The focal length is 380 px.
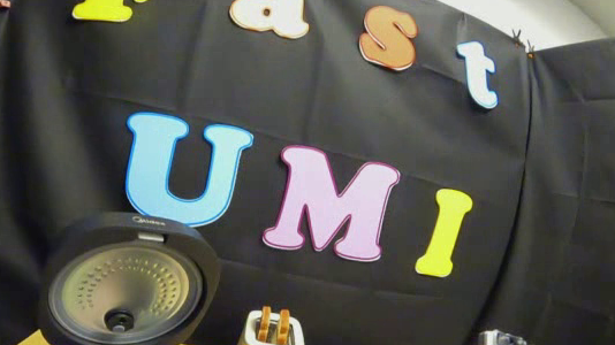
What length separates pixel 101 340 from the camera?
0.40 m

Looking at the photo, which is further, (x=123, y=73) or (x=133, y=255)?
(x=123, y=73)

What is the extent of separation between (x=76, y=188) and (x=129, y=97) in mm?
315

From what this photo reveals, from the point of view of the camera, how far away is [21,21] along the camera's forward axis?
0.75 metres

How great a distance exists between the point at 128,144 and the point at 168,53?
1.024 feet

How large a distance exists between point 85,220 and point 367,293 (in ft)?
2.81

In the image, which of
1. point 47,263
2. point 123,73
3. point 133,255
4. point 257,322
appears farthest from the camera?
point 123,73

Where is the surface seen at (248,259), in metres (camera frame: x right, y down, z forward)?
(-0.150, 0.263, 0.954)

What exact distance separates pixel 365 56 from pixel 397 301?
2.666 feet

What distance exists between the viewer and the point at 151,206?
34.49 inches

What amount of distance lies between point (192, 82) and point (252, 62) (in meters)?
0.18

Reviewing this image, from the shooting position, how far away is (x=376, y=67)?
42.81 inches

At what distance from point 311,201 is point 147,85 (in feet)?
1.86

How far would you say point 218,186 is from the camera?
3.066 feet

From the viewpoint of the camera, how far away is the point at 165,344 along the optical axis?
0.45 meters

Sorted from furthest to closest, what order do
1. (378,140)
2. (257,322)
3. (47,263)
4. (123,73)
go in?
(378,140) → (123,73) → (257,322) → (47,263)

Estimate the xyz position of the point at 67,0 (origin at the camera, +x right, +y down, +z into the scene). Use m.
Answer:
(-0.646, -0.610, 0.812)

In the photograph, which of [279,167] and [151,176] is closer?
[151,176]

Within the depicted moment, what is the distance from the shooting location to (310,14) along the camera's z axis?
1.05 m

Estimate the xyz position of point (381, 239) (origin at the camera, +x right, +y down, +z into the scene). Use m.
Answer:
(0.226, 0.212, 1.051)

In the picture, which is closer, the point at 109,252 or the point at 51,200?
the point at 109,252

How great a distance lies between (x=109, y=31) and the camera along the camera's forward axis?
854 mm

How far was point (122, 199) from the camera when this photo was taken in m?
0.86
